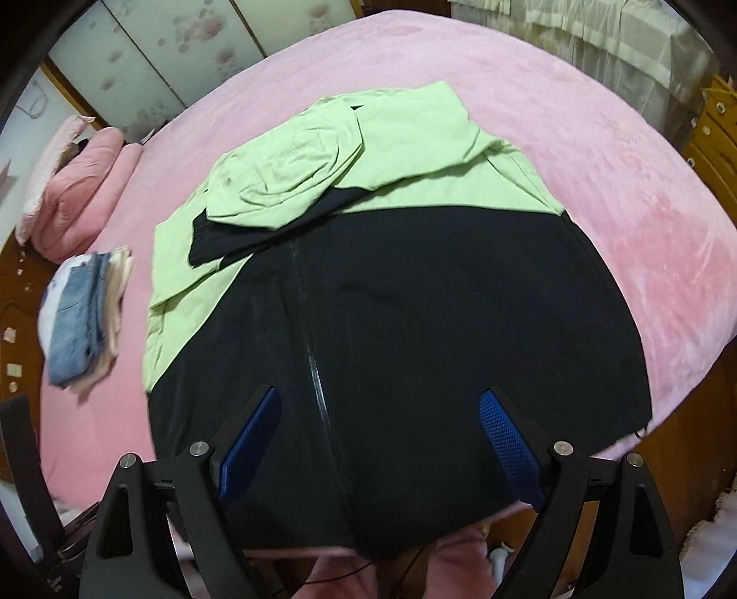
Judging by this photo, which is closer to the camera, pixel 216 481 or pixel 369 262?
pixel 216 481

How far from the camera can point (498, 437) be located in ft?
0.300

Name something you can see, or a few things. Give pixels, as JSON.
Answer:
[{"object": "wooden dresser", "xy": [710, 134]}]

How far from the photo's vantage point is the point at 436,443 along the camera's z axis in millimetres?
248

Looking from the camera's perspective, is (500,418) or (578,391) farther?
(578,391)

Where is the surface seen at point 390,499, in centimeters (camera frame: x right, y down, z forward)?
(1.7, 18.9, 23.7)

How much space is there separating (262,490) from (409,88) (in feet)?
2.474

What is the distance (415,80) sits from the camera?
48.8 cm

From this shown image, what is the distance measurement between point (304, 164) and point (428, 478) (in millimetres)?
481

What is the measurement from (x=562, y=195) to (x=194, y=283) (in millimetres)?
591

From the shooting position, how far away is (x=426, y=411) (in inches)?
10.27

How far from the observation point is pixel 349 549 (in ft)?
0.728

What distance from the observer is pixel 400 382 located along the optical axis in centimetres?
27.7

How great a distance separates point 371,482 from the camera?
246mm

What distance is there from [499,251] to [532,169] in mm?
174

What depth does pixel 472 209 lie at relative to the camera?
337 millimetres

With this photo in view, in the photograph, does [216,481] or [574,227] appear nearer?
[216,481]

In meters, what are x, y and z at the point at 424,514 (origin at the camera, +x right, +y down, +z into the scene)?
(0.051, 0.205, 0.226)
